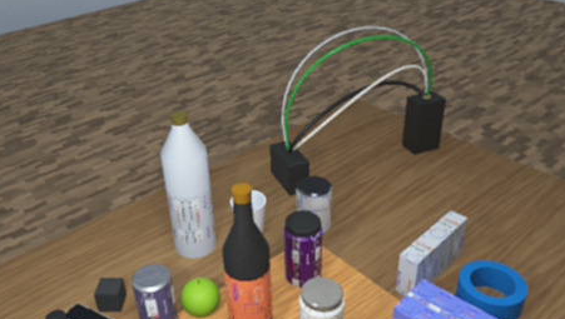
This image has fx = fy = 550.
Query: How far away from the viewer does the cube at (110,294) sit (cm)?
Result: 98.7 centimeters
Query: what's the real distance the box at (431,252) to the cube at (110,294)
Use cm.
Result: 58.6 centimeters
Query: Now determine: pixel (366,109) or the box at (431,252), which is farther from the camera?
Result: Pixel (366,109)
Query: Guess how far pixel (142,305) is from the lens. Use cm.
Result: 91.2 centimeters
